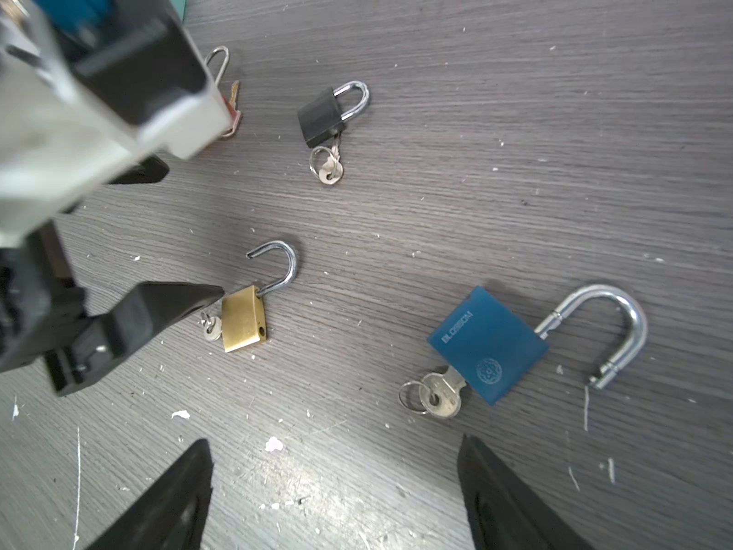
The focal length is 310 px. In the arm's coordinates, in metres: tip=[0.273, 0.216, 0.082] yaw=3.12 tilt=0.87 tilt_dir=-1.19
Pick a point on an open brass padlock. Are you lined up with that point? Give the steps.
Open brass padlock: at (243, 319)
Going straight down, the gripper lands at: (393, 426)
Offset right in the image ≈ -0.090 m
Offset up in the image ≈ 0.057 m
Image right, in the arm's axes = (cos(yaw), sin(yaw)) = (cos(3.12), sin(3.12)) = (-1.000, 0.022)
Image up, in the arm's axes = (-sin(yaw), cos(yaw)) = (-0.022, -1.000)
Move = offset right × image right + offset up × image up = -0.090 × (-1.000, 0.022) + 0.057 × (-0.022, -1.000) = (0.089, -0.059) m
Target = tip + move = (0.273, 0.216) + (0.089, -0.059) = (0.362, 0.157) m
Distance to move = √(0.089² + (-0.059)²) = 0.107 m
Lined up (within 0.02 m)? 0.107 ≥ 0.02, so no
